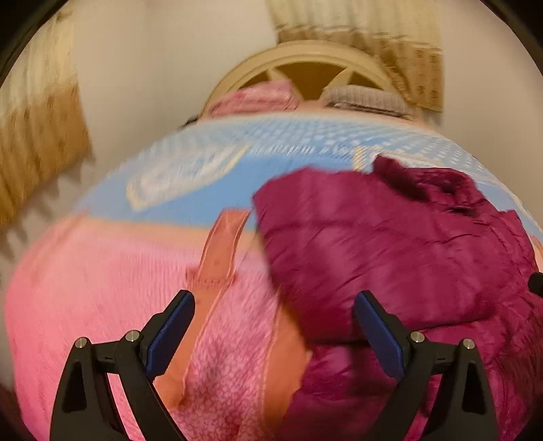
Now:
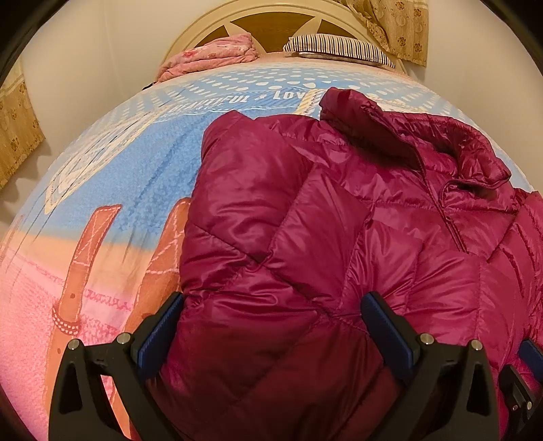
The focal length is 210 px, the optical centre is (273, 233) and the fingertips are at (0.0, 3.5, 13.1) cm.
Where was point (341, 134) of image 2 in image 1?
[386, 184]
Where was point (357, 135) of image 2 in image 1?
[394, 185]
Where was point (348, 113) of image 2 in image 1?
[391, 173]
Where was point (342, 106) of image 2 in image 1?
[386, 169]
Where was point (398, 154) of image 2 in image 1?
[417, 195]
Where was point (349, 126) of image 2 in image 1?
[389, 180]
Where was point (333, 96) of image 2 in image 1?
[380, 163]
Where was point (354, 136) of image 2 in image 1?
[393, 186]
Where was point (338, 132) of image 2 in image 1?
[384, 183]
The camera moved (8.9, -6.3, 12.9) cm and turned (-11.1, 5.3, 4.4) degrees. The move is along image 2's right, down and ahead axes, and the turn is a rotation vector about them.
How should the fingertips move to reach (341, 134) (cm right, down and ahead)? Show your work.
Same point in image 1: (386, 184)
Lens distortion: too large to triangulate
Depth ≈ 17.3 cm
Right of the camera ≈ 6.4 cm
Down from the camera ≈ -9.4 cm
Offset = (right, down, depth) - fingertips = (6.4, -9.4, 17.3) - (0.0, 3.5, 13.1) = (6.4, -12.9, 4.2) cm
Is that point where the fingertips would close? no
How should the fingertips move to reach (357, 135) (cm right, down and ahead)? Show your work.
Same point in image 1: (394, 185)
Lens distortion: too large to triangulate
Depth ≈ 16.1 cm
Right of the camera ≈ 7.5 cm
Down from the camera ≈ -8.7 cm
Offset = (right, down, depth) - fingertips = (7.5, -8.7, 16.1) - (0.0, 3.5, 13.1) = (7.5, -12.2, 3.0) cm
Is that point where the fingertips would close? no
